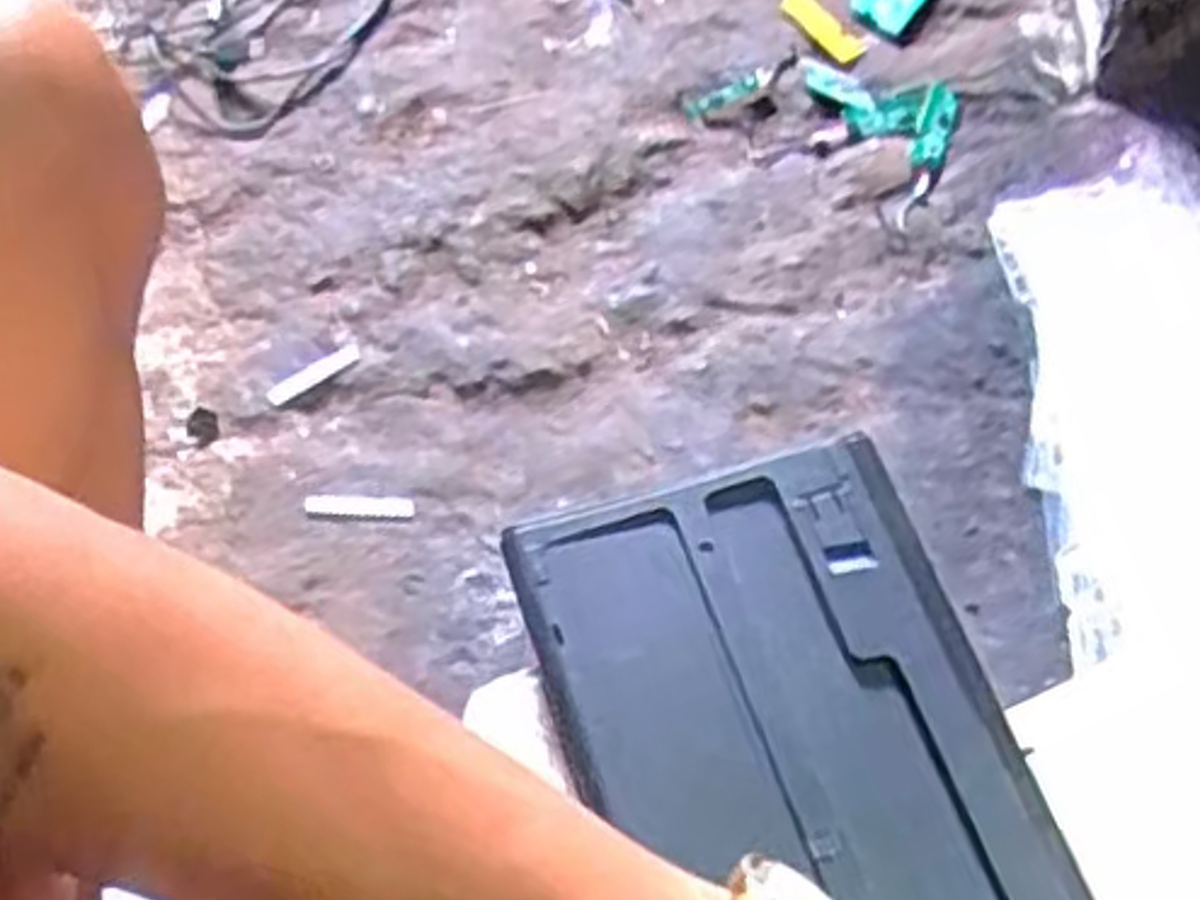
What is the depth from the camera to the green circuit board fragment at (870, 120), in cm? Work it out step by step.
Opposite edges: (804, 89), (961, 114)
Physical span across the view ≈ 10.7 cm
Span in pixels = √((961 - 804)² + (114 - 89)²) = 159 px
Focal length ≈ 1390 px
Distance = focal length · physical span / span in pixels = 1390 · 10.7 / 159 = 93.5 cm
